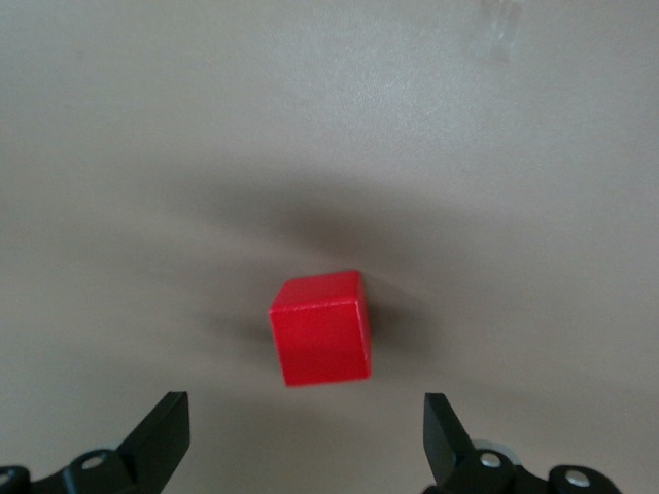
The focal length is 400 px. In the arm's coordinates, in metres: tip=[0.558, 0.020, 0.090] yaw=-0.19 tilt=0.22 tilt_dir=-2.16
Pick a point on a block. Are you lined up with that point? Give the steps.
Block: pixel (320, 327)
Where the gripper would land: (321, 342)
Error right in the image ≈ -0.001 m
Error up in the image ≈ 0.008 m
Image right, in the arm's axes = (cos(yaw), sin(yaw)) = (cos(-0.19), sin(-0.19)) = (0.982, -0.189)
Image up, in the arm's axes = (-sin(yaw), cos(yaw)) = (0.189, 0.982)
Move = error right × image right + error up × image up = -0.001 × (0.982, -0.189) + 0.008 × (0.189, 0.982) = (0.001, 0.008) m
New position = tip + move = (0.558, 0.020) + (0.001, 0.008) = (0.559, 0.028) m
Distance to move = √(0.001² + 0.008²) = 0.008 m
Lined up (within 0.02 m)? 0.008 < 0.02, so yes
